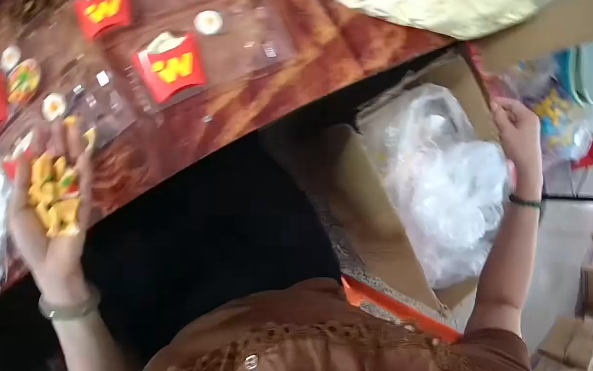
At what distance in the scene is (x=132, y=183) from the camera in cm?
31.9

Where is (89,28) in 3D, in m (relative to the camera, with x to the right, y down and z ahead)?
(-0.270, -0.202, 0.283)

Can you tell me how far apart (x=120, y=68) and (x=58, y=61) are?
100mm

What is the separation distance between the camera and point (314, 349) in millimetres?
197

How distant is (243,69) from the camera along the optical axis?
0.36m

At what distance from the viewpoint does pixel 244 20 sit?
0.35 m

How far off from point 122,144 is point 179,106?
0.268 ft

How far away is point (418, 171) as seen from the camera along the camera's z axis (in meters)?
0.73

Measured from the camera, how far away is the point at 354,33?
0.41 m

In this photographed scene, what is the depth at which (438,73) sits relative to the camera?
0.87 meters

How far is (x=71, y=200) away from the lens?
20.3cm

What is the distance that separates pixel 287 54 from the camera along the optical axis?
1.226 ft

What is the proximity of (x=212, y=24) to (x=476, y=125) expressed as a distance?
2.916 ft

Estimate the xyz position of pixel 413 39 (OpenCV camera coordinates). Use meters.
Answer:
(0.200, -0.251, 0.448)

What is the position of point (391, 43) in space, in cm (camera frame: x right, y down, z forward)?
(15.2, -23.0, 43.2)
